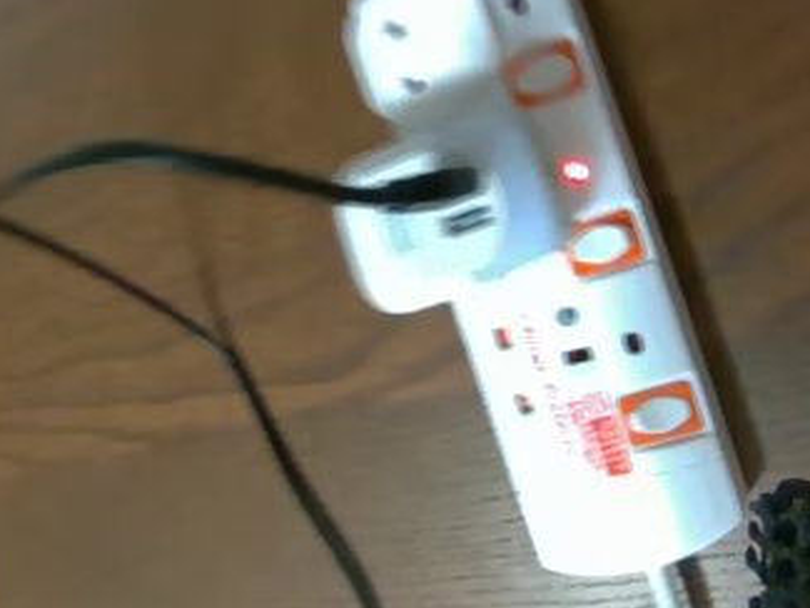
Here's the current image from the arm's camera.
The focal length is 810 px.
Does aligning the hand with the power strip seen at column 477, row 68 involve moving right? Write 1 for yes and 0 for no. 1
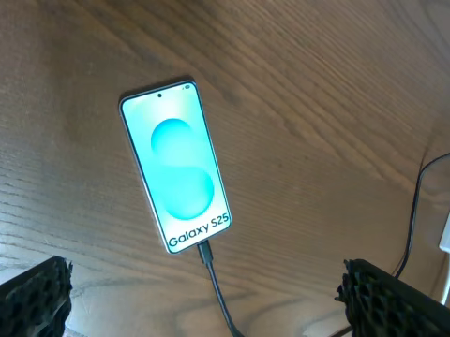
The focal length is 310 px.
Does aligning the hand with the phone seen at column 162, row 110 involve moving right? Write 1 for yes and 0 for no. 0
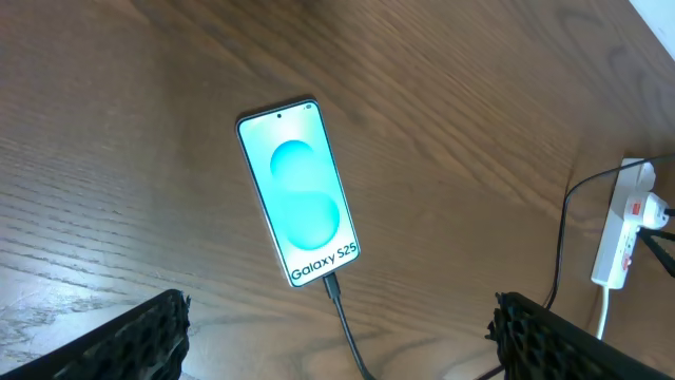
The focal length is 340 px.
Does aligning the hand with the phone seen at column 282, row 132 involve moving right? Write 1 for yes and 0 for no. 0
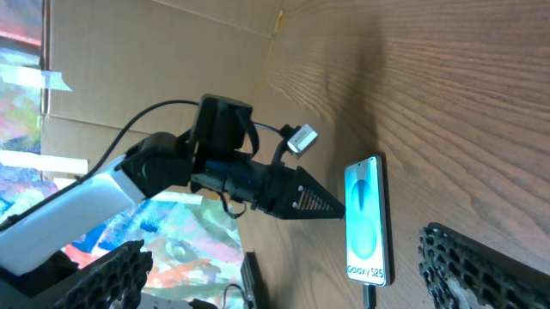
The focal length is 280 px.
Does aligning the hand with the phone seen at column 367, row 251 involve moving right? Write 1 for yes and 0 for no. 1
